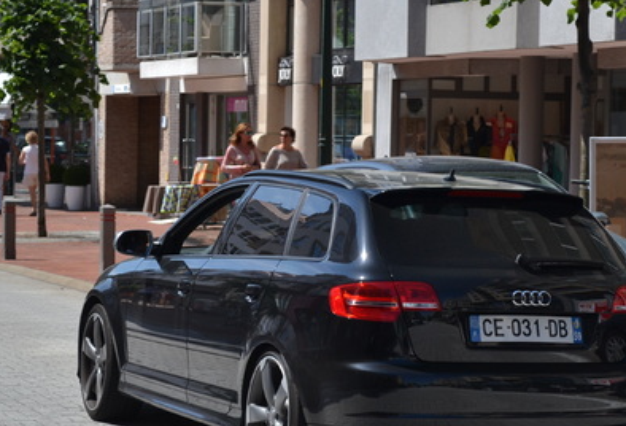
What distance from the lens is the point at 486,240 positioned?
819cm

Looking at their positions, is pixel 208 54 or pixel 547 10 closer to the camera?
pixel 547 10

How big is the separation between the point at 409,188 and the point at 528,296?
74 centimetres

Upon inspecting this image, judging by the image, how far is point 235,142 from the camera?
28.9 m

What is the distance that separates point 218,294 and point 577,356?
1.85m

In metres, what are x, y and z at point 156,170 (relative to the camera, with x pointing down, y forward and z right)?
(-1.06, 47.48, -3.95)

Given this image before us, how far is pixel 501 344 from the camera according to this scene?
7967mm

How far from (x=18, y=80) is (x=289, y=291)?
23.2 metres

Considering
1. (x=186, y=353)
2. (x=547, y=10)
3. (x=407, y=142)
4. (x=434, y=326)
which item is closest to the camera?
(x=434, y=326)

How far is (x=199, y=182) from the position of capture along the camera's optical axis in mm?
34323

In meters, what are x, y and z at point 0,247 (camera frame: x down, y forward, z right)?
(0.53, 29.24, -4.85)

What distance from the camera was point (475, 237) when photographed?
819 cm

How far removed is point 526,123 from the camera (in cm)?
2962

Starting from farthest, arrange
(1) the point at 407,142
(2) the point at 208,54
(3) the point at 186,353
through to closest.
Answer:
1. (2) the point at 208,54
2. (1) the point at 407,142
3. (3) the point at 186,353

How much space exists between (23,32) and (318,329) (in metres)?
23.5

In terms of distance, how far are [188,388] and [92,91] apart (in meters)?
22.6

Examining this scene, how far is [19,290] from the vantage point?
21353mm

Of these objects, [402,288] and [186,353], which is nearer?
[402,288]

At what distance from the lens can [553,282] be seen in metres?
8.13

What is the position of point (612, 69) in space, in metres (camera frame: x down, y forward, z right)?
(-2.06, 26.90, 4.29)

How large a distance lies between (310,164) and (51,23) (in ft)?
26.4

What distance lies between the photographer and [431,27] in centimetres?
2971

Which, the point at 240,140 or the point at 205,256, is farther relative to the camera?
the point at 240,140
